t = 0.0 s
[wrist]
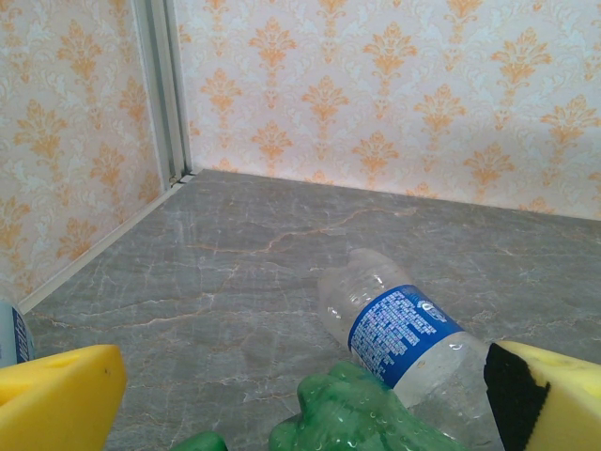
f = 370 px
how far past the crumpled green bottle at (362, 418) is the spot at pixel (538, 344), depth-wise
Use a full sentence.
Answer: Depth-wise, the spot at pixel (538, 344) exceeds the crumpled green bottle at (362, 418) by 10.6 cm.
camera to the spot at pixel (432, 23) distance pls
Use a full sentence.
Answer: The spot at pixel (432, 23) lies at roughly 40.6 cm from the camera.
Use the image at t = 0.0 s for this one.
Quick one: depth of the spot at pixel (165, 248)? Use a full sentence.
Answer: Seen from the camera, the spot at pixel (165, 248) lies at a depth of 34.8 cm.
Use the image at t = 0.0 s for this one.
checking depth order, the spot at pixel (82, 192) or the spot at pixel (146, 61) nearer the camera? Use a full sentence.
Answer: When the spot at pixel (82, 192) and the spot at pixel (146, 61) are compared by distance to the camera, the closer is the spot at pixel (82, 192).
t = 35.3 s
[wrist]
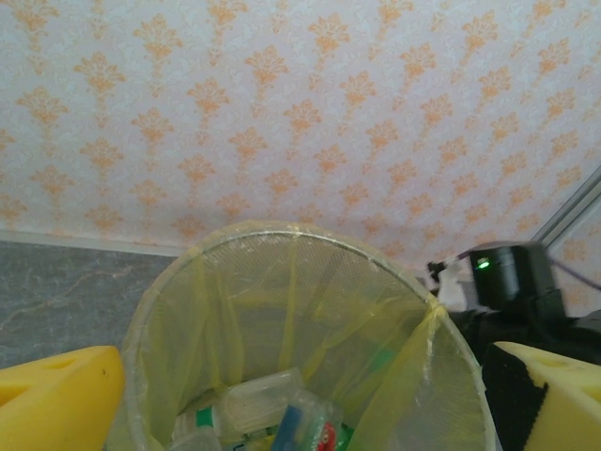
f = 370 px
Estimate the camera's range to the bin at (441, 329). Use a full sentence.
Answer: The bin at (441, 329) lies at roughly 32.2 cm from the camera.
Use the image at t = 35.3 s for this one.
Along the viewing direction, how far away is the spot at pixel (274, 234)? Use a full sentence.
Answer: The distance from the camera to the spot at pixel (274, 234) is 34.6 cm.
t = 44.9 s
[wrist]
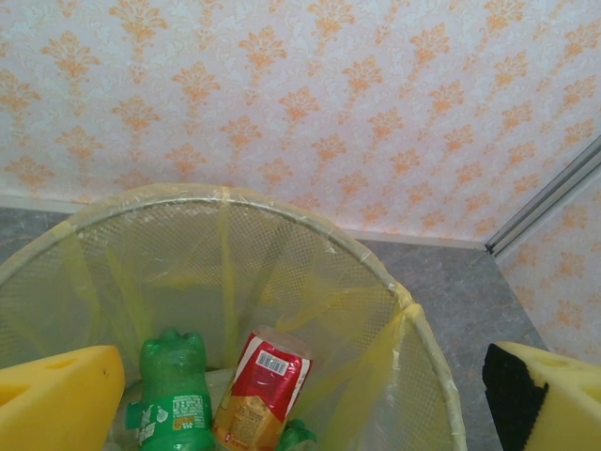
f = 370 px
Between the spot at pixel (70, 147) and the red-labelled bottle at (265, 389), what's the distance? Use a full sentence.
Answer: In the real scene, the spot at pixel (70, 147) and the red-labelled bottle at (265, 389) are separated by 43.7 cm, point to point.
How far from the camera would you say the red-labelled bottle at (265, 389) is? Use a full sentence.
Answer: The depth at the red-labelled bottle at (265, 389) is 29.4 cm.
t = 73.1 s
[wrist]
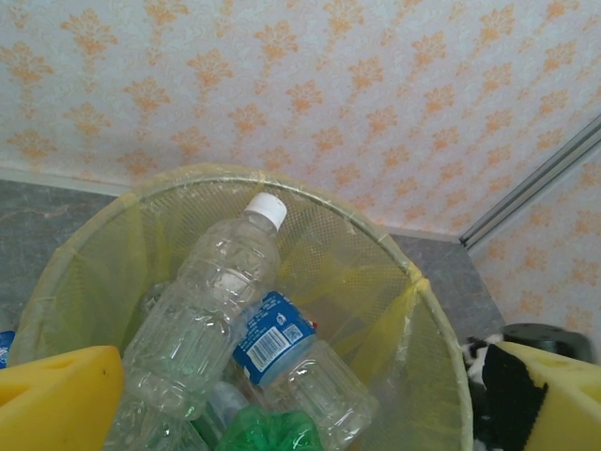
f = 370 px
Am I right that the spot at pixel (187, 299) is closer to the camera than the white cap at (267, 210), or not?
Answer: Yes
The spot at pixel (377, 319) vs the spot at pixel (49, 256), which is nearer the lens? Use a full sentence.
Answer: In this photo, of the spot at pixel (377, 319) and the spot at pixel (49, 256), the one closer to the camera is the spot at pixel (377, 319).
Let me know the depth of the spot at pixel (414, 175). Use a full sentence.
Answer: Looking through the camera, the spot at pixel (414, 175) is about 73.1 cm away.
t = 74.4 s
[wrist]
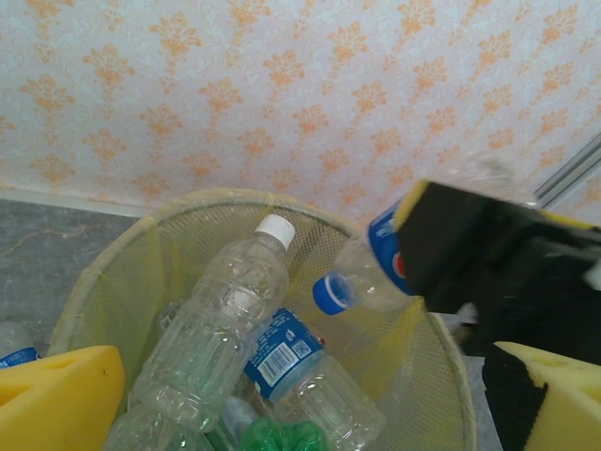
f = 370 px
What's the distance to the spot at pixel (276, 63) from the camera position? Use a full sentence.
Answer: Relative to the camera, the spot at pixel (276, 63) sits at a depth of 50.0 cm.
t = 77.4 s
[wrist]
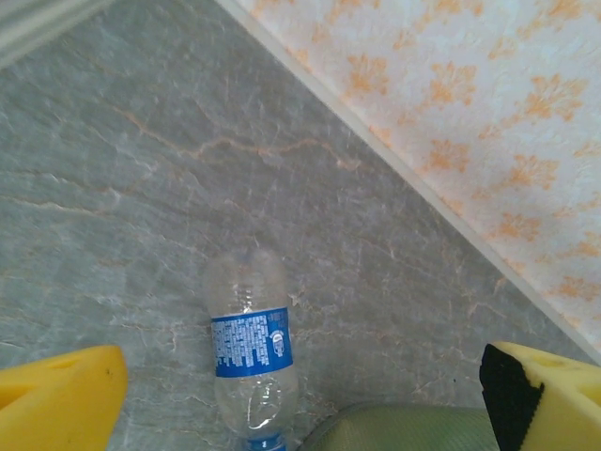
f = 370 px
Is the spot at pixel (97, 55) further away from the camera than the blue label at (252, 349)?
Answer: Yes
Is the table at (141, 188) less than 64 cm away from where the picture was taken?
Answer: Yes
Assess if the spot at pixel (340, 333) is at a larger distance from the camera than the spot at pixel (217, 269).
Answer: Yes
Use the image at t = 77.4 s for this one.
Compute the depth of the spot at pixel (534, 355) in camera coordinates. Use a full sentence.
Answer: From the lens, the spot at pixel (534, 355) is about 8.1 cm away.
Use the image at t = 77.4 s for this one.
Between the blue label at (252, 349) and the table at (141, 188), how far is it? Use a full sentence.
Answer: The distance from the table at (141, 188) to the blue label at (252, 349) is 15.8 cm.
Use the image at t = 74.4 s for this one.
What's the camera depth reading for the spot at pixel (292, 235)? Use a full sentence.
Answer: The range from the camera to the spot at pixel (292, 235) is 31.3 cm.
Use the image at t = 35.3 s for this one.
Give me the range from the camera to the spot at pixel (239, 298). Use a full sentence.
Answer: Looking through the camera, the spot at pixel (239, 298) is about 37.3 cm away.
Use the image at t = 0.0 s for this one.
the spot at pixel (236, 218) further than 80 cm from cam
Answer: No
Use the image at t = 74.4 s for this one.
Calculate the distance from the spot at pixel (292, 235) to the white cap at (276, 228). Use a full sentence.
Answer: The actual distance between the spot at pixel (292, 235) and the white cap at (276, 228) is close to 1.7 cm.
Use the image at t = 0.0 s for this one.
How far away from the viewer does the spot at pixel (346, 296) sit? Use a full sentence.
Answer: The estimated depth of the spot at pixel (346, 296) from the camera is 23.0 cm.
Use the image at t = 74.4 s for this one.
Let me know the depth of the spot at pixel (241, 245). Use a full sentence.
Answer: Along the camera's viewing axis, the spot at pixel (241, 245) is 27.9 cm out.
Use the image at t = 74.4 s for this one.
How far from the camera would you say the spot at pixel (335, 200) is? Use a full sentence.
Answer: The spot at pixel (335, 200) lies at roughly 71.8 cm from the camera.
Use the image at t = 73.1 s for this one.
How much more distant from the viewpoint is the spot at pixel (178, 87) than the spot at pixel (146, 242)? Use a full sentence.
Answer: How much farther the spot at pixel (178, 87) is than the spot at pixel (146, 242) from the camera: 25.0 cm.
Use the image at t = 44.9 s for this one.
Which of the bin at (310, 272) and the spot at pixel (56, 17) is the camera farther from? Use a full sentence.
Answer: Seen from the camera, of the bin at (310, 272) and the spot at pixel (56, 17) the further one is the spot at pixel (56, 17).
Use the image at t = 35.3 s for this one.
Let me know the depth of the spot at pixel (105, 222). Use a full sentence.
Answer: The distance between the camera and the spot at pixel (105, 222) comes out to 64.0 cm.
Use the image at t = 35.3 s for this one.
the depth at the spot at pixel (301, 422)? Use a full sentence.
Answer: Seen from the camera, the spot at pixel (301, 422) lies at a depth of 36.4 cm.
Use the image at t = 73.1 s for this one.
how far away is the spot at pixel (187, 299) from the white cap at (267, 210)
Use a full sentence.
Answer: In the real scene, the white cap at (267, 210) and the spot at pixel (187, 299) are separated by 9.0 cm, point to point.
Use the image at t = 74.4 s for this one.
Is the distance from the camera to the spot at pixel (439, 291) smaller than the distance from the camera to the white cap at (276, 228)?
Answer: Yes
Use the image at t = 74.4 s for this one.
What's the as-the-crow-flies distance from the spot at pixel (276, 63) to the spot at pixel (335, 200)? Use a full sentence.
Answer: The segment joining the spot at pixel (276, 63) and the spot at pixel (335, 200) has a length of 29.6 cm.
